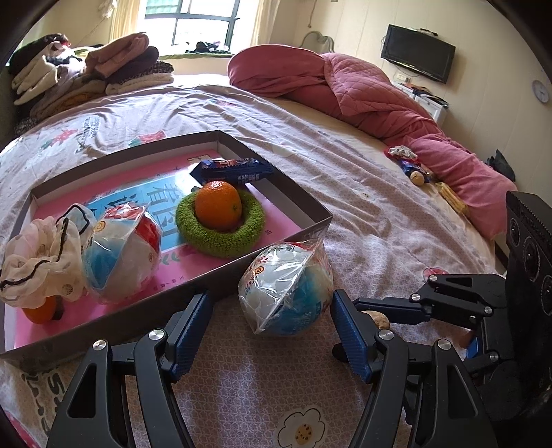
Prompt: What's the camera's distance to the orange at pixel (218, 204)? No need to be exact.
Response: 0.16 meters.

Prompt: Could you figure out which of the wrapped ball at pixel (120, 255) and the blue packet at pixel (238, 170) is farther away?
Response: The blue packet.

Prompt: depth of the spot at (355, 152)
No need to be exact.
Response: 0.39 meters.

